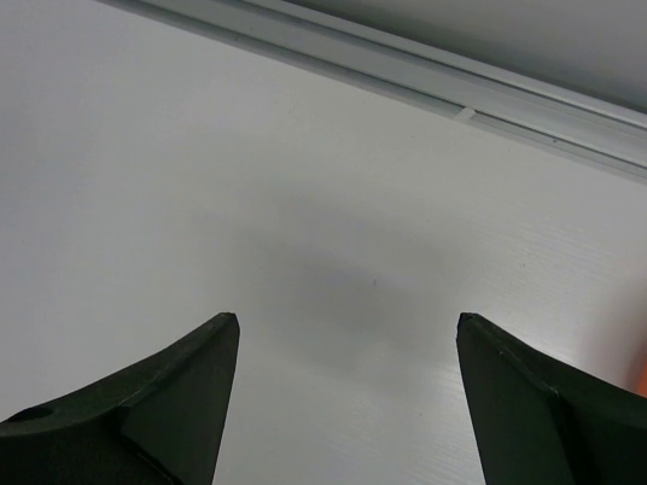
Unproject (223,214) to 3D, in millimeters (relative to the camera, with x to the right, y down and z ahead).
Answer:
(-82, -23, 399)

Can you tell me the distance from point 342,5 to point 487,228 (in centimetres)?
23.0

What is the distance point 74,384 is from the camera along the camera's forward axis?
406mm

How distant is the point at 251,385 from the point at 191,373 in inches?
11.13

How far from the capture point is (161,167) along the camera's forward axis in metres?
0.415

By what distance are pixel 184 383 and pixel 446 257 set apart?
28.5cm

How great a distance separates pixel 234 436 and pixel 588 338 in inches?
10.95

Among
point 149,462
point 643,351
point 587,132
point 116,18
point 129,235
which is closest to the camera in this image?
point 149,462

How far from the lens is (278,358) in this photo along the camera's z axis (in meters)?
0.374

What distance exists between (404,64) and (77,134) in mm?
294

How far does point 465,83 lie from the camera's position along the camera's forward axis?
391mm

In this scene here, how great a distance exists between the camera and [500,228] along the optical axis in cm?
35.3

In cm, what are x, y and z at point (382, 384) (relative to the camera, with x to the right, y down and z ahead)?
(4.4, 10.8, 35.6)

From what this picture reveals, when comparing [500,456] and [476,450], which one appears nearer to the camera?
[500,456]

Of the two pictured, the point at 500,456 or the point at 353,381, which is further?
the point at 353,381

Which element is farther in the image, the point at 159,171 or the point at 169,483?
the point at 159,171

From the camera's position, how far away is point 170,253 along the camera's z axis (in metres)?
0.403

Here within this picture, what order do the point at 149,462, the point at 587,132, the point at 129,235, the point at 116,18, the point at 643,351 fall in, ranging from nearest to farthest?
the point at 149,462 → the point at 643,351 → the point at 587,132 → the point at 129,235 → the point at 116,18

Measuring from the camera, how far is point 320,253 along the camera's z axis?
0.378m

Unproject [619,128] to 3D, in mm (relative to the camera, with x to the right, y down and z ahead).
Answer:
(236, -91, 363)

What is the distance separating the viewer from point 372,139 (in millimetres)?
382

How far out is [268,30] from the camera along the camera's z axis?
42.0 cm

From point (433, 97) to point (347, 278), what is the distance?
170mm
